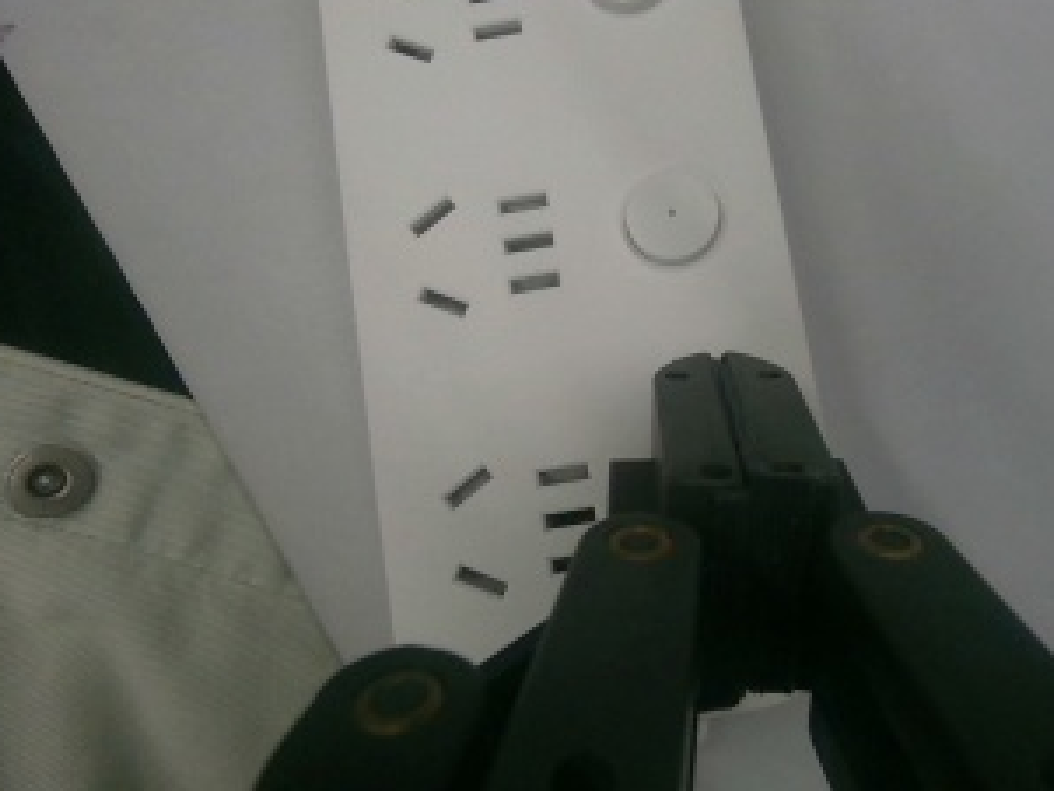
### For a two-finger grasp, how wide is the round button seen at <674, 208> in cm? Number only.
1.4

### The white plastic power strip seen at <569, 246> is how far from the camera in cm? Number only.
11.6

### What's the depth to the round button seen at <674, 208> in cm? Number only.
11.5

